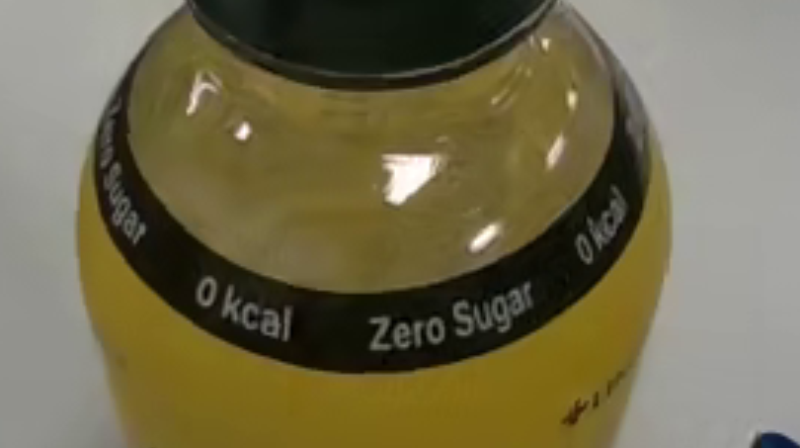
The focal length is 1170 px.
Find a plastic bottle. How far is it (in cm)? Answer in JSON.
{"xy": [368, 280], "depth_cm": 9.8}
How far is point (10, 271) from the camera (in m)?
0.309
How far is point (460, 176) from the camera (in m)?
0.098
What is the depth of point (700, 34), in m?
0.361
